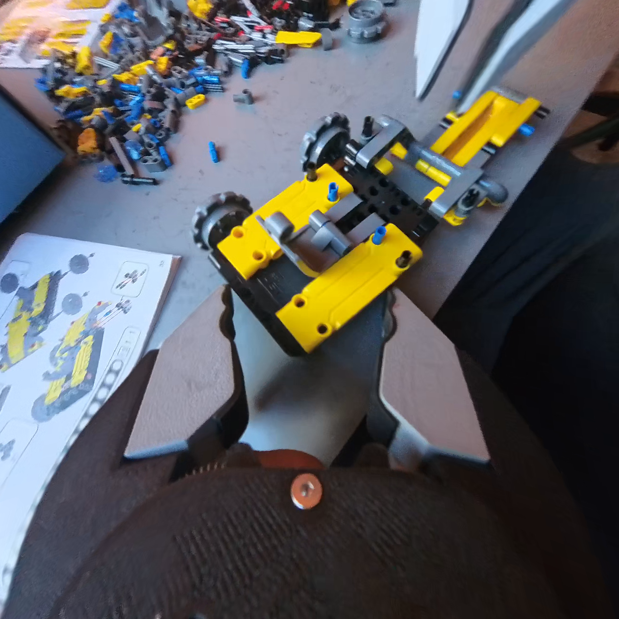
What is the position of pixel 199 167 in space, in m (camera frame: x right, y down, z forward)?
(-0.084, -0.108, 0.197)

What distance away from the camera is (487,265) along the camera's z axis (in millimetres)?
248

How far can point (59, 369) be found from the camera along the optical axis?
0.496ft

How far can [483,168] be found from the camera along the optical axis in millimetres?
174

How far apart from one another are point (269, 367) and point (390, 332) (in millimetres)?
73

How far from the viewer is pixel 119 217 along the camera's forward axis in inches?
7.40

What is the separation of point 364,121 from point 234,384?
0.164 meters

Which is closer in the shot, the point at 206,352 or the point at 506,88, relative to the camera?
the point at 206,352

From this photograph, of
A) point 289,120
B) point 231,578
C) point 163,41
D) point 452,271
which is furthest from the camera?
point 163,41

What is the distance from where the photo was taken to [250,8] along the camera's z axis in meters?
0.245

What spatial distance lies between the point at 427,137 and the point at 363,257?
12.6 centimetres

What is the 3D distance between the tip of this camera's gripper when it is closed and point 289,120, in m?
0.145

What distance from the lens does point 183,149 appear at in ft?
0.671

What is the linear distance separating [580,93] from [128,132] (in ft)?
1.111

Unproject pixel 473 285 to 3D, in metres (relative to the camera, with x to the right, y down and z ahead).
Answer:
(0.155, -0.023, 0.245)

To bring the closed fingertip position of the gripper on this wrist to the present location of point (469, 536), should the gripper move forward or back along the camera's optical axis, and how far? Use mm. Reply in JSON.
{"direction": "back", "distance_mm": 108}

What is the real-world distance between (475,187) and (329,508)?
0.167m

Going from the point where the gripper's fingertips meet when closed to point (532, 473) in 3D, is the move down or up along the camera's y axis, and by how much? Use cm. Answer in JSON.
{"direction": "down", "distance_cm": 5.0}

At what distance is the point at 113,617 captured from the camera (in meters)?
0.037

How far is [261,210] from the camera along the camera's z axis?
0.419ft

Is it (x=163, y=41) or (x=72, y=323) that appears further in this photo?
(x=163, y=41)

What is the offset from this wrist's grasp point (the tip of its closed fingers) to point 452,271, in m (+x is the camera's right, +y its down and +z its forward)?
(0.085, -0.008, 0.001)

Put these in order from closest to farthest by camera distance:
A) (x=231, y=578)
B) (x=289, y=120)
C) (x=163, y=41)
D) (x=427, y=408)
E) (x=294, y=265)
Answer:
(x=231, y=578) < (x=427, y=408) < (x=294, y=265) < (x=289, y=120) < (x=163, y=41)

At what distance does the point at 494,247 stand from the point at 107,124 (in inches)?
14.09

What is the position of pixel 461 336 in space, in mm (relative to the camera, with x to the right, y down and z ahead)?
(132, 23, 225)

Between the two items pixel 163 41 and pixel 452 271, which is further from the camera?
pixel 163 41

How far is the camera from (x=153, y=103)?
211mm
